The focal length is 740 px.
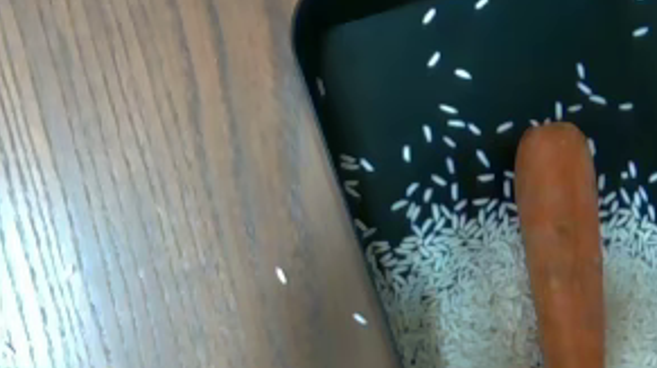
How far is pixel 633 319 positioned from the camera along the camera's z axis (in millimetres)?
292

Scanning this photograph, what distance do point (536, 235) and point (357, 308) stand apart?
70 mm

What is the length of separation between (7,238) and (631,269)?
9.34 inches

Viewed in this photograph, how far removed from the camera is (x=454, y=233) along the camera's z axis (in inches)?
11.12

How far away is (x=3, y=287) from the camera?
25.5cm

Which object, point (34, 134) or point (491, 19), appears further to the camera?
point (491, 19)

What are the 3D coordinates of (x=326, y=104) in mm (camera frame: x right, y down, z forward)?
(-1, -30, 279)

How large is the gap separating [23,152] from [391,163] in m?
0.136

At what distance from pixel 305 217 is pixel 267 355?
5.3 centimetres

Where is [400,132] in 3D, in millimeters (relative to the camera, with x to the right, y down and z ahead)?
(27, -20, 282)

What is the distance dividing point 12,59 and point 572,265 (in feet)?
0.701

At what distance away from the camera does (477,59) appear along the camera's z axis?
0.289m

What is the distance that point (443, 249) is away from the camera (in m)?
0.281

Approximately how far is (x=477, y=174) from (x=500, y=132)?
0.063 feet

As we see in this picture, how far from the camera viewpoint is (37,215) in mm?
259

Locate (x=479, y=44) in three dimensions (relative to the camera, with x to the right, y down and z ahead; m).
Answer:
(0.059, -0.055, 0.290)

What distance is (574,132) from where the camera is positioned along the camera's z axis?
0.868ft

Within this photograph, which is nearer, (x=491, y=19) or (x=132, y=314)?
(x=132, y=314)

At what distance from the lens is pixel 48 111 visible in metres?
0.262

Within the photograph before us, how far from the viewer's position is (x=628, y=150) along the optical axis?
298mm

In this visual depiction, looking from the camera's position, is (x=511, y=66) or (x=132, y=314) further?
(x=511, y=66)
